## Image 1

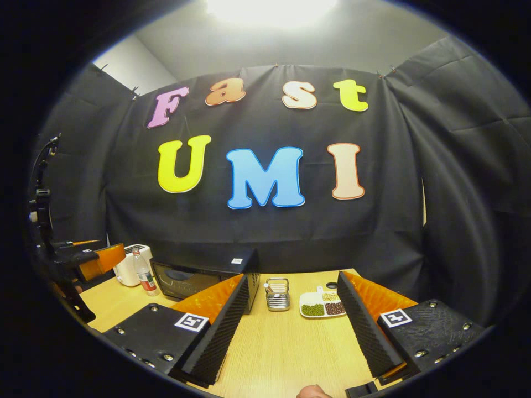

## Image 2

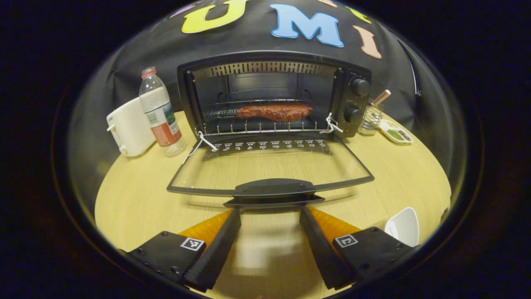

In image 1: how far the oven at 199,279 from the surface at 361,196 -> 29.1 inches
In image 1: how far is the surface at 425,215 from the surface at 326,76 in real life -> 41.5 inches
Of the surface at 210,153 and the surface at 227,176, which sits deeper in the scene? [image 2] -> the surface at 210,153
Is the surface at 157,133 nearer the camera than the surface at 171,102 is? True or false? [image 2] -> true
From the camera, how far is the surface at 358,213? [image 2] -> 5.6 inches
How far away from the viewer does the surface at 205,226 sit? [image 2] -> 3.7 inches
